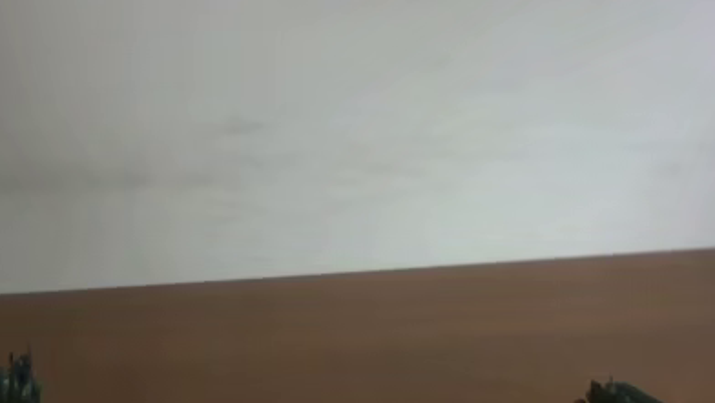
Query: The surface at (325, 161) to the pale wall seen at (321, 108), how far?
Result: 5.6 cm
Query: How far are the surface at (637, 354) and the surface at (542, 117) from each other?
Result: 25.1 cm
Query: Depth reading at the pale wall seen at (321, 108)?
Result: 60.5 cm
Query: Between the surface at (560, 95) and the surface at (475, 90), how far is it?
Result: 8.9 cm
